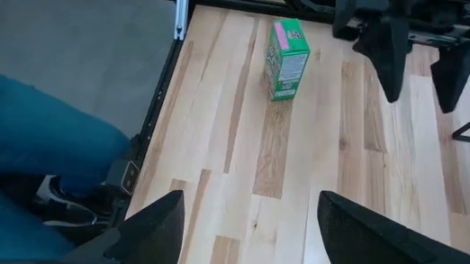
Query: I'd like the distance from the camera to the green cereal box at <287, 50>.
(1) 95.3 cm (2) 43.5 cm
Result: 2
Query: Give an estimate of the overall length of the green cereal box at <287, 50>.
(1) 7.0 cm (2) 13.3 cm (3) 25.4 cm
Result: 2
